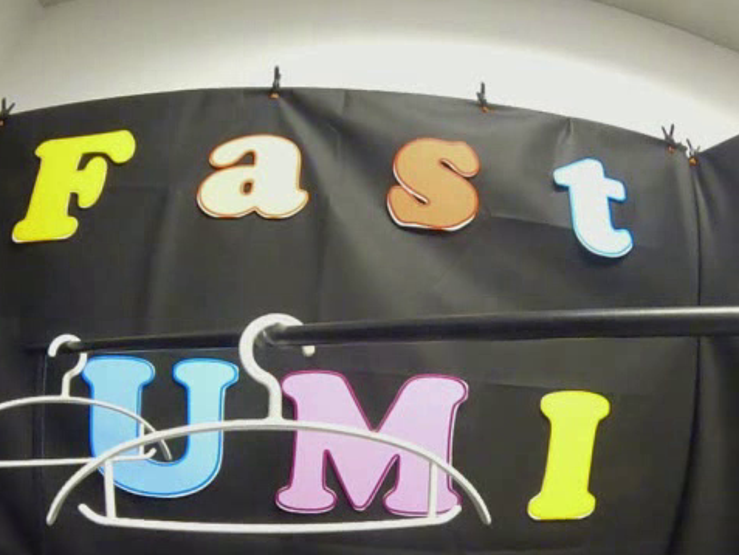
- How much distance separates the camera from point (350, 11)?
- 151.8 centimeters
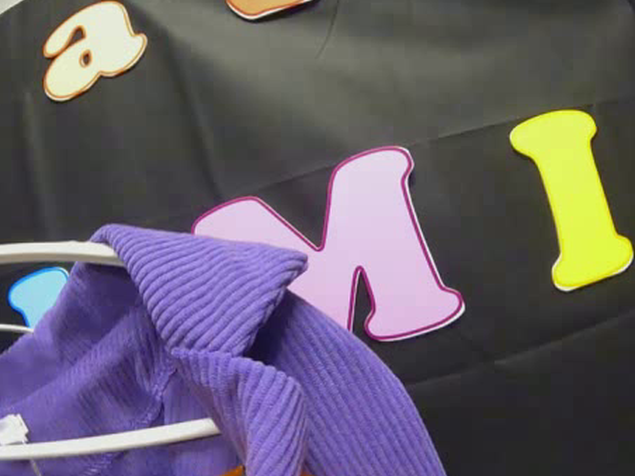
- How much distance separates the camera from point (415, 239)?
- 61.8 centimeters
